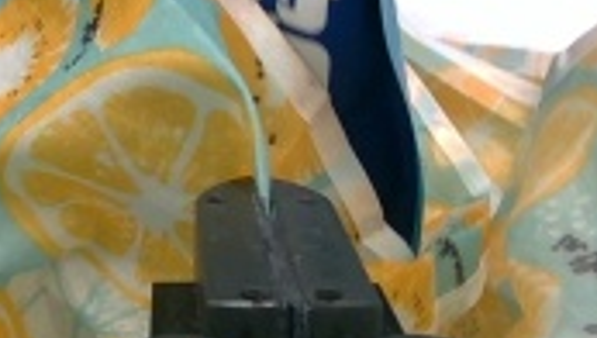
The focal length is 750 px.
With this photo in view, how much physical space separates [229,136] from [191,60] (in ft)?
0.05

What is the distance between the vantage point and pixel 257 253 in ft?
0.30

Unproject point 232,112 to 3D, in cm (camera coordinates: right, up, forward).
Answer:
(-1.1, 0.9, 12.1)

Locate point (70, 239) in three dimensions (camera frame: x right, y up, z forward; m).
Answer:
(-0.041, -0.013, 0.131)

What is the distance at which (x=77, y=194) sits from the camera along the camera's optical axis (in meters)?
0.13

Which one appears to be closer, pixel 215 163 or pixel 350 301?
pixel 350 301

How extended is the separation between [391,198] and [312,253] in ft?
0.18

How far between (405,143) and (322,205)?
30 millimetres

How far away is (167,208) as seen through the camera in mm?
129

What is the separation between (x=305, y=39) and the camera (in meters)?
0.13

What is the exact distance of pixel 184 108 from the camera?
0.12 m

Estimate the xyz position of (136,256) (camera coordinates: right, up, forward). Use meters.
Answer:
(-0.029, -0.016, 0.132)

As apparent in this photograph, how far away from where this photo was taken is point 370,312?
0.268 feet

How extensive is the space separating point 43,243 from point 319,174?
0.168ft

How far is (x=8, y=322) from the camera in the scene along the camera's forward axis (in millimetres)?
138

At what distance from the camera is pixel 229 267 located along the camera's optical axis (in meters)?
0.09

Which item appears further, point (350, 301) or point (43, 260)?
point (43, 260)

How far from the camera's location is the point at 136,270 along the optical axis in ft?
0.44

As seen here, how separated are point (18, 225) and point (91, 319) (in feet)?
0.07

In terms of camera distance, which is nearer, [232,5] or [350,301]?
[350,301]
